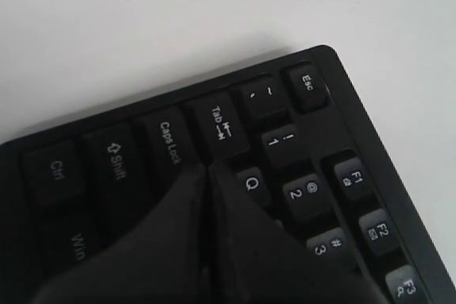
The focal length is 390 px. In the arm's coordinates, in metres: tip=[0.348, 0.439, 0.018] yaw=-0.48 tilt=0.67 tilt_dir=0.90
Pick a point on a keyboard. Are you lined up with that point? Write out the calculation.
Keyboard: at (64, 188)
Going straight down, the gripper lands at: (191, 212)
Error right in the image: about -0.044 m
Error up in the image: about 0.006 m
Image right, in the arm's axes = (cos(yaw), sin(yaw)) = (cos(-0.48), sin(-0.48)) = (0.887, -0.462)
Image up, in the arm's axes = (-sin(yaw), cos(yaw)) = (0.462, 0.887)
Move = error right * image right + error up * image up = -0.044 * (0.887, -0.462) + 0.006 * (0.462, 0.887) = (-0.036, 0.026) m
New position = tip + move = (0.348, 0.439) + (-0.036, 0.026) = (0.312, 0.465) m
Length of the move = sqrt((-0.036)^2 + 0.026^2) = 0.044 m
Lined up (within 0.02 m)? 0.044 >= 0.02, so no
